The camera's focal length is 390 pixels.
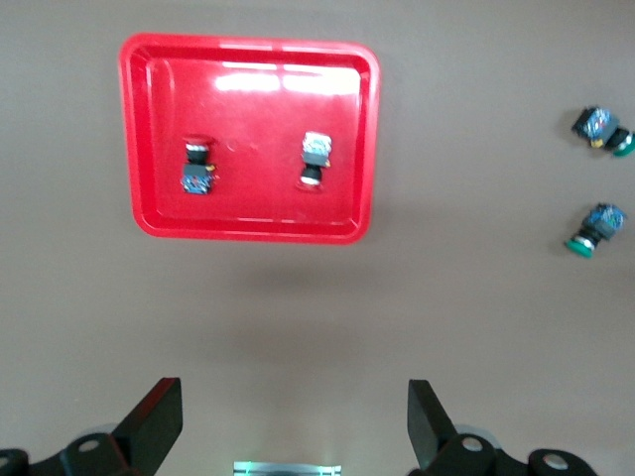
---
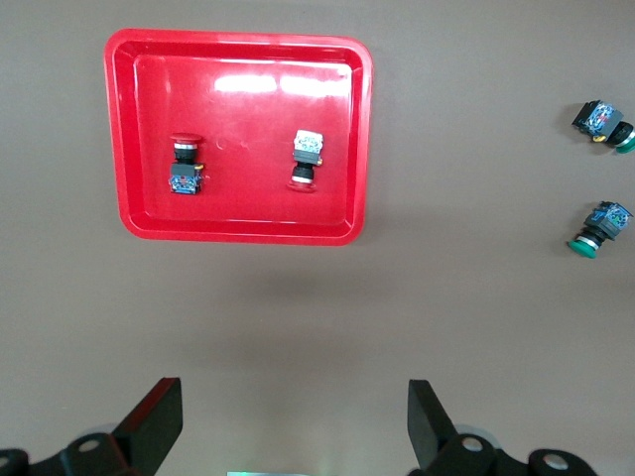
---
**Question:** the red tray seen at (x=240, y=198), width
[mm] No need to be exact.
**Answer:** 331 mm

